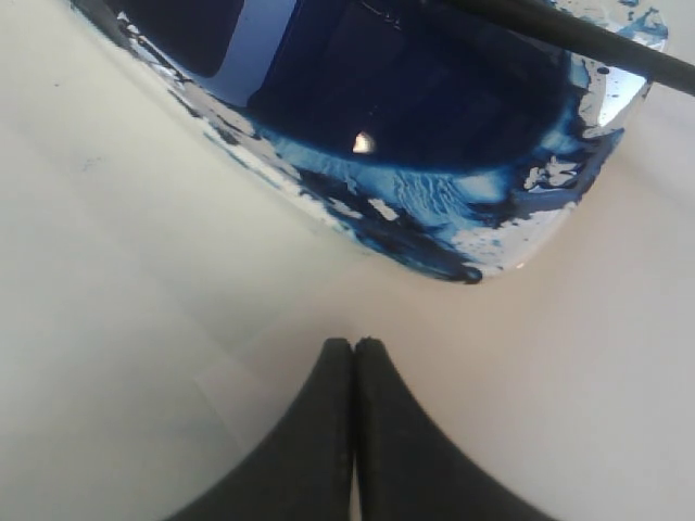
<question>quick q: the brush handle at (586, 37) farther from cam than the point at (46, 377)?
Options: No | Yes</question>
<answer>Yes</answer>
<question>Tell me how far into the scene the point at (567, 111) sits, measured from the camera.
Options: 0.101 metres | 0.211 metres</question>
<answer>0.211 metres</answer>
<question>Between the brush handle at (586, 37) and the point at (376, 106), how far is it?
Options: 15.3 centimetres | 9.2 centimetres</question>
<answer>9.2 centimetres</answer>
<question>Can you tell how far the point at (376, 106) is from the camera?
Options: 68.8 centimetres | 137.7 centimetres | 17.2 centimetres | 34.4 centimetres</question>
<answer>17.2 centimetres</answer>
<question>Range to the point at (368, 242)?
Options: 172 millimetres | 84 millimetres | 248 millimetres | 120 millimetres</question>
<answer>120 millimetres</answer>
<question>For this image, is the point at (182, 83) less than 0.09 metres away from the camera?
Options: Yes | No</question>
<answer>No</answer>
